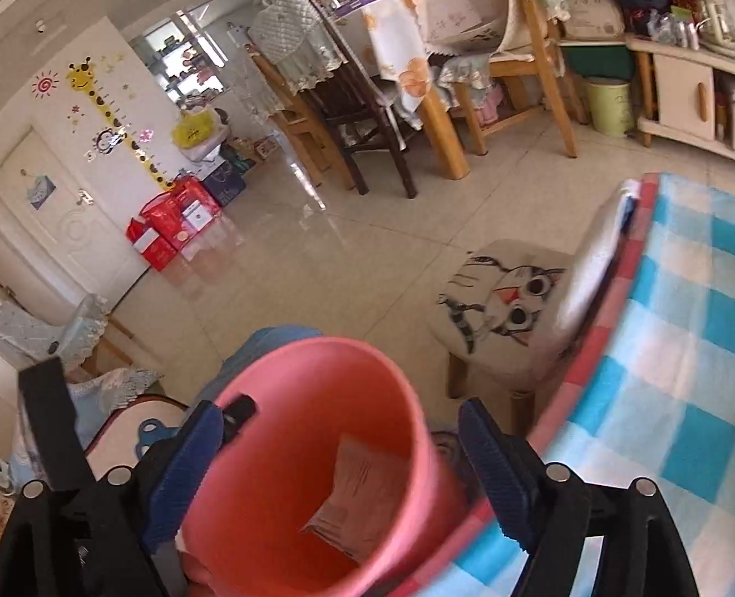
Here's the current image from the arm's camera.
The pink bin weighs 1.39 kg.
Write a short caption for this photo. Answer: A gripper works near a pink bin in a homely tiled room.
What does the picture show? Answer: A gripper is beside a pink bin with a piece of paper inside, in a tiled room with chairs and a table covered by a checked cloth.
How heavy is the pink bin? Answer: 1.39 kg
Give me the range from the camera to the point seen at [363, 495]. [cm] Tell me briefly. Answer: Close to 31.8 cm.
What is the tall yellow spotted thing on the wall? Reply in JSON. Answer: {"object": "giraffe wall sticker"}
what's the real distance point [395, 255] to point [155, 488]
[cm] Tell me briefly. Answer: I get 114.1 cm.
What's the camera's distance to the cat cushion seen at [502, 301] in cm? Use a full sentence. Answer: The camera is 51.7 cm from the cat cushion seen at [502, 301].
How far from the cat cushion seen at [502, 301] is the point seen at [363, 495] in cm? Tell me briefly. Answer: Straight line: 35.7 cm.
